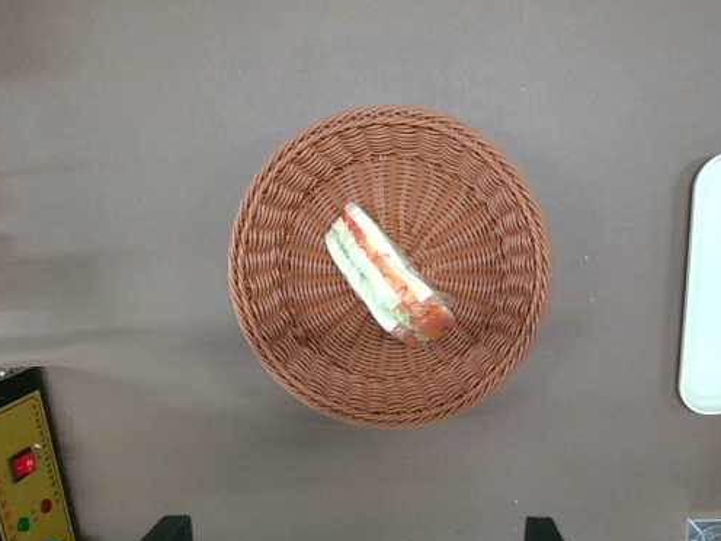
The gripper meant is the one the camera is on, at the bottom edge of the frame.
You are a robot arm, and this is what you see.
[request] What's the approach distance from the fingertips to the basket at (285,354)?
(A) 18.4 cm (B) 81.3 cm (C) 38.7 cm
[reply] C
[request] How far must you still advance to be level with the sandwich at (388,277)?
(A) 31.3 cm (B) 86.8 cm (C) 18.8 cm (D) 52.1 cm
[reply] A
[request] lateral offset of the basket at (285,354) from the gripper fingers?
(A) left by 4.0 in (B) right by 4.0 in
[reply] A
